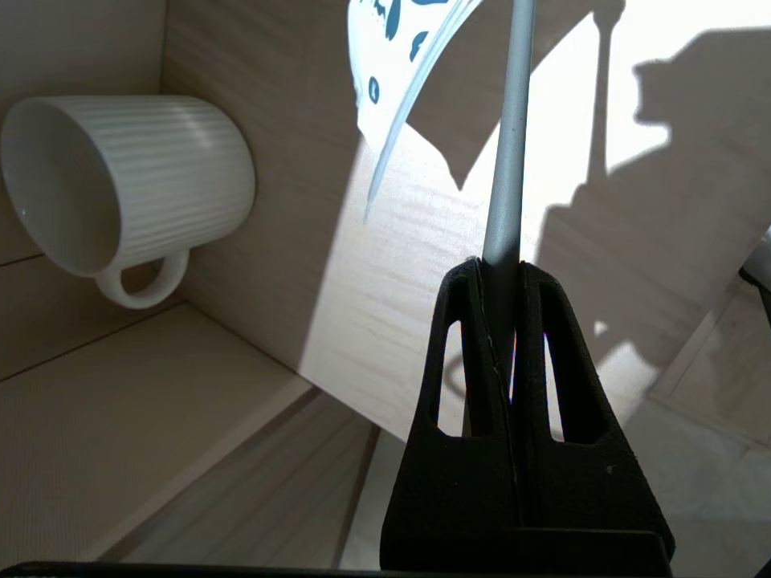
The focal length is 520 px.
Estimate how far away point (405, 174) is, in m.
0.29
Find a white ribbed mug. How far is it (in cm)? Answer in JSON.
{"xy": [129, 179], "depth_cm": 24.8}
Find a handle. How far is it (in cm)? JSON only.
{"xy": [140, 299], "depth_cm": 32.0}
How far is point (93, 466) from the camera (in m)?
0.27
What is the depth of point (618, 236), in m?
0.25
